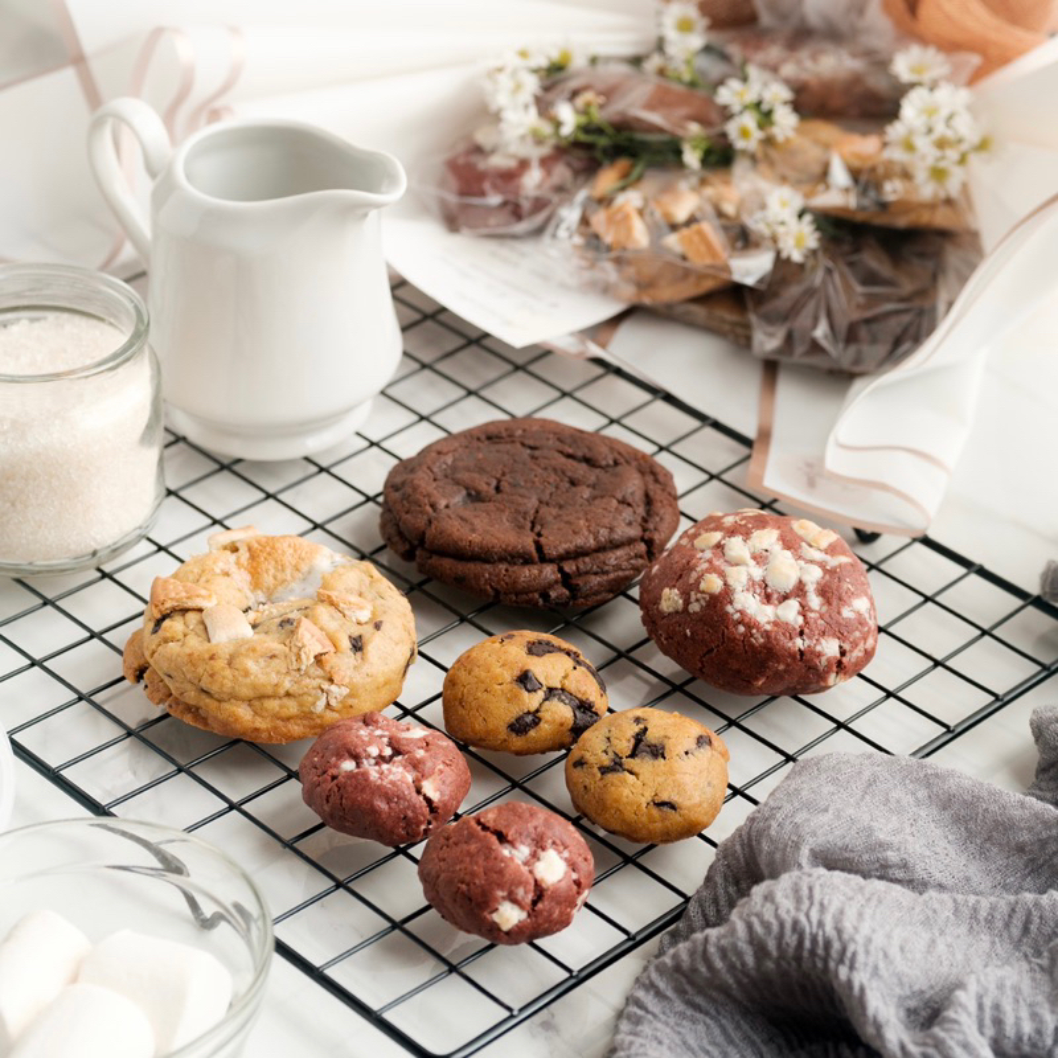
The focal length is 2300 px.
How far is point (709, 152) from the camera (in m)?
0.863
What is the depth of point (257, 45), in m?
0.852
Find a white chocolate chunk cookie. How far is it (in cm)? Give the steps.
Pixel: (273, 639)
Endpoints: (127, 647), (413, 634)
Apparent size = sqrt((413 - 127)^2 + (647 - 634)^2) = 286 px
True size: about 8.4 cm
Distance from the camera = focal length * true size / apparent size = 2300 * 8.4 / 286 = 67.6 cm
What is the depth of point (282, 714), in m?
0.661
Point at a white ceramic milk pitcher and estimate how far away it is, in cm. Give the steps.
Pixel: (261, 277)
Endpoints: (210, 126), (319, 448)
Apparent size = sqrt((319 - 210)^2 + (448 - 126)^2) = 340 px
True size: about 11.1 cm
Distance from the camera = focal length * true size / apparent size = 2300 * 11.1 / 340 = 75.1 cm
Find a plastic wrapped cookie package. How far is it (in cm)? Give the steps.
Pixel: (845, 300)
Endpoints: (665, 314), (975, 266)
Apparent size = sqrt((975 - 665)^2 + (314 - 266)^2) = 314 px
True size: about 11.4 cm
Distance from the camera = focal length * true size / apparent size = 2300 * 11.4 / 314 = 83.5 cm
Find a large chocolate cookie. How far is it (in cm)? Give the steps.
Pixel: (530, 512)
Endpoints: (382, 507), (676, 517)
Apparent size = sqrt((676 - 382)^2 + (517 - 507)^2) = 294 px
True size: about 9.4 cm
Distance from the camera = focal length * true size / apparent size = 2300 * 9.4 / 294 = 73.5 cm
